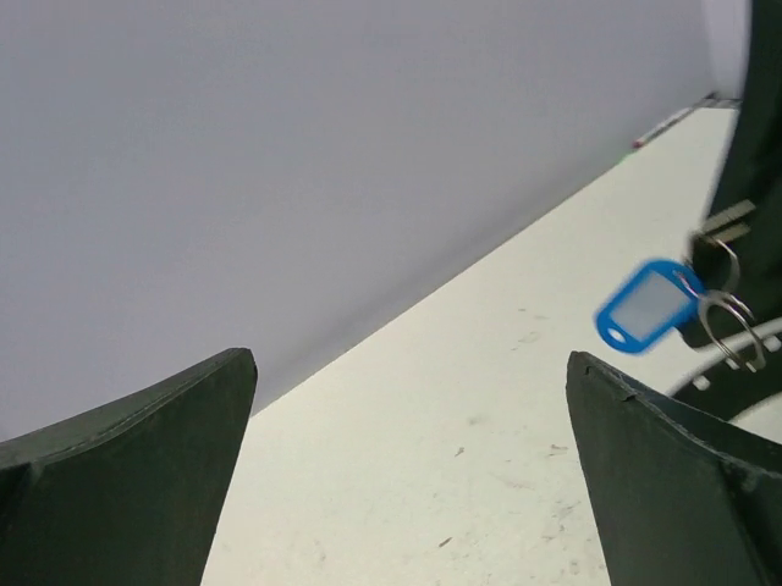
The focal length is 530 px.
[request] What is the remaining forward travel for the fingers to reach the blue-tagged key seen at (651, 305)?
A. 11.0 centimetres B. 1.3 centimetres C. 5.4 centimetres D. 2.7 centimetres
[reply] D
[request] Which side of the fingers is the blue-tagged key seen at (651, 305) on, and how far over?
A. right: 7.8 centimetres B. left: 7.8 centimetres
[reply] A
